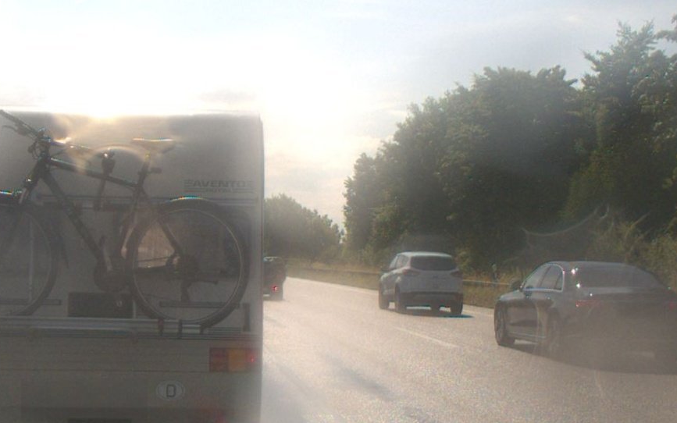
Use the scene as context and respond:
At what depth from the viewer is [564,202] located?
4538 centimetres

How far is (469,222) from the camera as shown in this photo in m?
62.7

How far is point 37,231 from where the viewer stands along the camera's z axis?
23.2 ft

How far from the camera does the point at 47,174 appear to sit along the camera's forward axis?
705cm

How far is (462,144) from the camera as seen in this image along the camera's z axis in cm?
5304

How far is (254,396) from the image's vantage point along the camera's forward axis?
7.33 m

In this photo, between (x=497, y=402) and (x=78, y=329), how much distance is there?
25.2 feet

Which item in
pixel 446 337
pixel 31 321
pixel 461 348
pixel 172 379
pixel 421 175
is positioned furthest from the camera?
pixel 421 175

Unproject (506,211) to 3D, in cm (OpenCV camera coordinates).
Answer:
(680, 2, 5235)

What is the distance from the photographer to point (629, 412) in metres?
12.6

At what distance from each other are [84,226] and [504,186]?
146 ft

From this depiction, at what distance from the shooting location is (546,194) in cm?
5076

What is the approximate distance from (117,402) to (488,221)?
175 feet

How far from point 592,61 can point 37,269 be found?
43277mm

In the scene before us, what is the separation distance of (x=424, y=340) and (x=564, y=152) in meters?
28.0

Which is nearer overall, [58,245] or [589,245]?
[58,245]

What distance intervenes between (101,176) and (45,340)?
96cm

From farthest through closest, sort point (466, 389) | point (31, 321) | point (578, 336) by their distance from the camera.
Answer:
point (578, 336) > point (466, 389) > point (31, 321)

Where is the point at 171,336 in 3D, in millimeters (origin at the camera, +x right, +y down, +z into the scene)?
(-952, 681, 7112)

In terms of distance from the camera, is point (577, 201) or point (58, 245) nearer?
point (58, 245)

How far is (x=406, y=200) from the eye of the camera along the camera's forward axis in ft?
226

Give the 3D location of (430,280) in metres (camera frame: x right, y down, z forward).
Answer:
(2.46, 1.77, 34.31)
